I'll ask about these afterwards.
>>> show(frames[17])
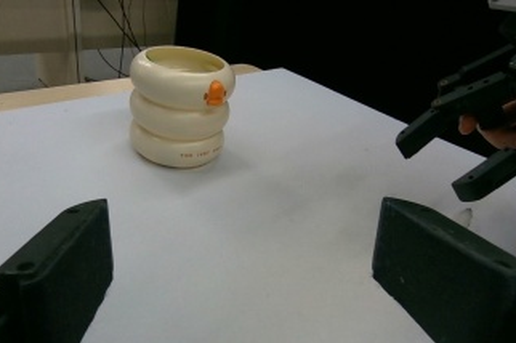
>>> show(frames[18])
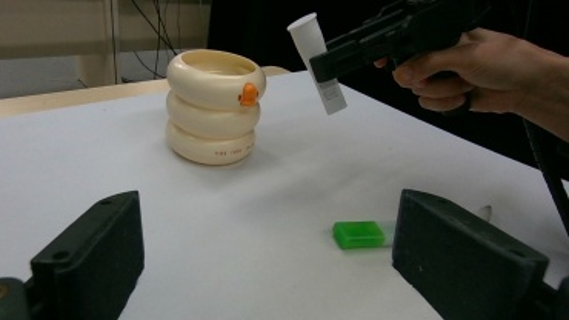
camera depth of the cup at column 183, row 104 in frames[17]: 31 centimeters.
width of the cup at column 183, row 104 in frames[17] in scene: 10 centimeters.
